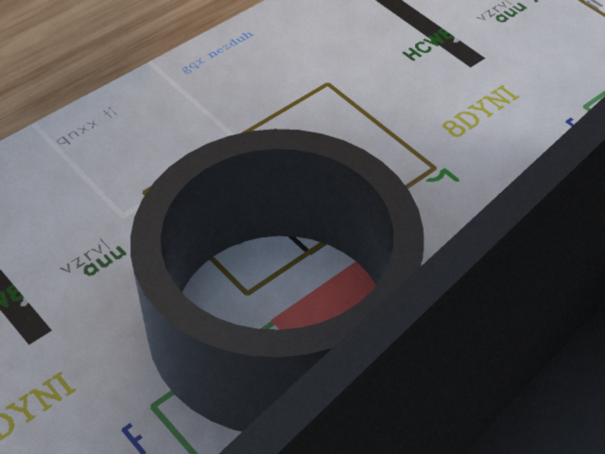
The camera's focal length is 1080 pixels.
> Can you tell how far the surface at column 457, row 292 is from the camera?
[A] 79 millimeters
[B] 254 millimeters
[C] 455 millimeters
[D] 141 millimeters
[B]
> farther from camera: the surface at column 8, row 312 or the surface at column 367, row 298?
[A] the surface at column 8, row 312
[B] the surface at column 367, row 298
[A]
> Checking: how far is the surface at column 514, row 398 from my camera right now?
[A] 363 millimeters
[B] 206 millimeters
[A]
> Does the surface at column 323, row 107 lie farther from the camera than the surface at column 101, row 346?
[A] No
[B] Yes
[B]
